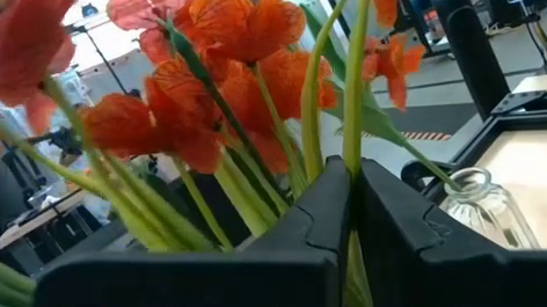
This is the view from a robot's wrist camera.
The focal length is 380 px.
TCP delta to the vase = 11.4 centimeters right / 11.1 centimeters down / 14.7 centimeters forward
